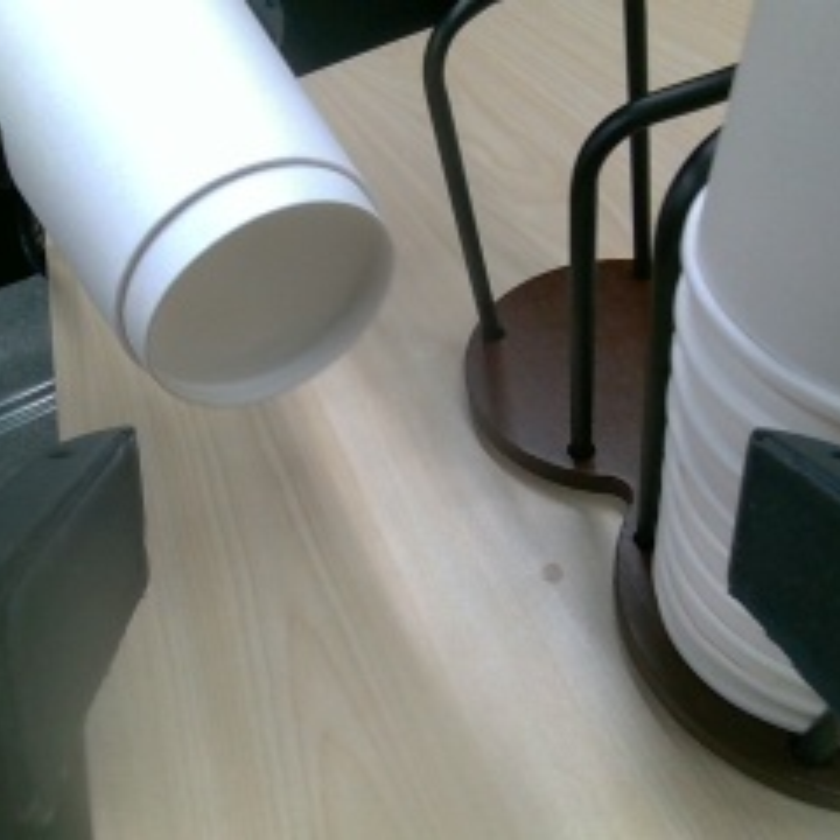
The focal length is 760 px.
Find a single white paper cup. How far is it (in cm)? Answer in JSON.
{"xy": [187, 194], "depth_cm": 14.3}
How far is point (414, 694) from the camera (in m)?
0.216
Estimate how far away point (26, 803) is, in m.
0.066
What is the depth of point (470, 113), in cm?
42.6
